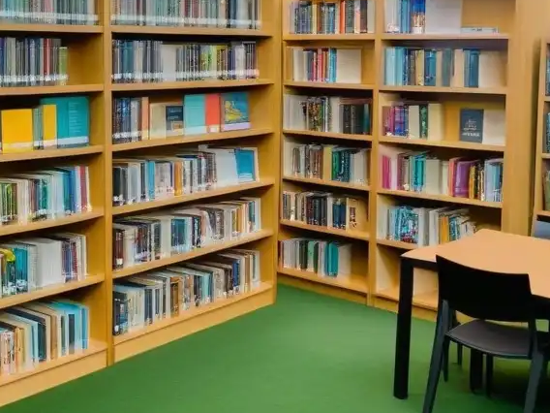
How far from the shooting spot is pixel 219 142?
6289 mm

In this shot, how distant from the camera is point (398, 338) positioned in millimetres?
4771

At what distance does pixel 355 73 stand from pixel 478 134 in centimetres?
101

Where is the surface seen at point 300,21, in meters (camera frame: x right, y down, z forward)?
(0.19, -1.38, 6.59)

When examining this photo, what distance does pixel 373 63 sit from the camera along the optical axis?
251 inches

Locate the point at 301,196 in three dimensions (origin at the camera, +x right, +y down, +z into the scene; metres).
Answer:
(0.20, -0.08, 6.77)

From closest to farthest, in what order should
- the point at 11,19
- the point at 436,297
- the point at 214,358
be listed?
the point at 11,19 → the point at 214,358 → the point at 436,297

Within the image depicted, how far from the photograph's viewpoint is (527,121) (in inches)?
236

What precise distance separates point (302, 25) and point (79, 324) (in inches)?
114

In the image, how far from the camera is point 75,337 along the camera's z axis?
16.3 ft

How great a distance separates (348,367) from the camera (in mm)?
5263

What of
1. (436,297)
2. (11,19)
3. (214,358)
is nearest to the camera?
(11,19)

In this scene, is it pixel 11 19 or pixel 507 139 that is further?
pixel 507 139

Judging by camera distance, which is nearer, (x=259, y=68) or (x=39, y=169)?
(x=39, y=169)

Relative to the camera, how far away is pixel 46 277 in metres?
4.84

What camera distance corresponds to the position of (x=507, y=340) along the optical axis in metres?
4.37

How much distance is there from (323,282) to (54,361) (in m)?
2.44

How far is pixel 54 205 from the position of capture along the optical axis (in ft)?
15.7

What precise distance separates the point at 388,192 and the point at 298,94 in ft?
3.64

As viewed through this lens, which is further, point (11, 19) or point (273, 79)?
point (273, 79)

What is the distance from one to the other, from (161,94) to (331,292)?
80.0 inches

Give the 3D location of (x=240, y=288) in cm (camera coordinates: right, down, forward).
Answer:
(-24, 57, 619)

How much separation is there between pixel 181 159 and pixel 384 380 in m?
1.82
